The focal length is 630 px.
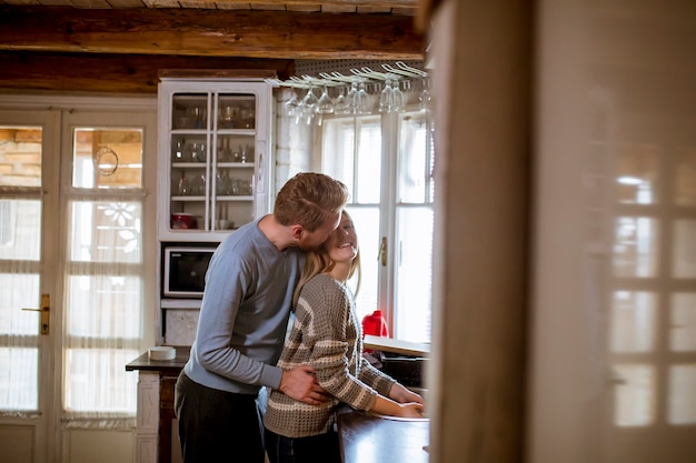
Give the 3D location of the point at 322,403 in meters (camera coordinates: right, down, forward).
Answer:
(-0.08, 0.54, 1.96)

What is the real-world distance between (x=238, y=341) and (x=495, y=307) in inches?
77.9

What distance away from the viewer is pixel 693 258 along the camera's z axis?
23 cm

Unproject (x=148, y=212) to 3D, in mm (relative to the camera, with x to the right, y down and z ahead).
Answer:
(-1400, -133, 4426)

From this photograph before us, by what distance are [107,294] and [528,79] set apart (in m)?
4.53

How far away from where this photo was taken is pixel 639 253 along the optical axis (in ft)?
0.82

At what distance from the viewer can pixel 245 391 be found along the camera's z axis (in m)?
2.24

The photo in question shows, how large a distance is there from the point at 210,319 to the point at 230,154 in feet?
6.93

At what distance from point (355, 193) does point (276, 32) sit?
44.0 inches

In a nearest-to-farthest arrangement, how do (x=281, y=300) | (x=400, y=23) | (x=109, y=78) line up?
(x=281, y=300)
(x=400, y=23)
(x=109, y=78)

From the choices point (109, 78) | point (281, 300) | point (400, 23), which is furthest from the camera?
point (109, 78)

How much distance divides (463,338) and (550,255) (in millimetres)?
56

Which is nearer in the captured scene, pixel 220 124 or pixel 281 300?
pixel 281 300

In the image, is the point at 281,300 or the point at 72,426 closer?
the point at 281,300

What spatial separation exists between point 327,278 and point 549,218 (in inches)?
67.7

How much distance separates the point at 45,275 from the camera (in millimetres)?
4465

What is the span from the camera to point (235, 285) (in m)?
2.05

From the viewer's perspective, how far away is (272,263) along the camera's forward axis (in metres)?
2.17

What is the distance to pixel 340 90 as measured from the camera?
3.63m

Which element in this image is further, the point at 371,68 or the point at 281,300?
the point at 371,68

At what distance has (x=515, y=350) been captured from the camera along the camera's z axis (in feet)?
1.00

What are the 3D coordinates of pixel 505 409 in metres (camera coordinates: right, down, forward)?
(0.08, 0.09, 0.30)

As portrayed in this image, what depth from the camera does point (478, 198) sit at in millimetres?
293
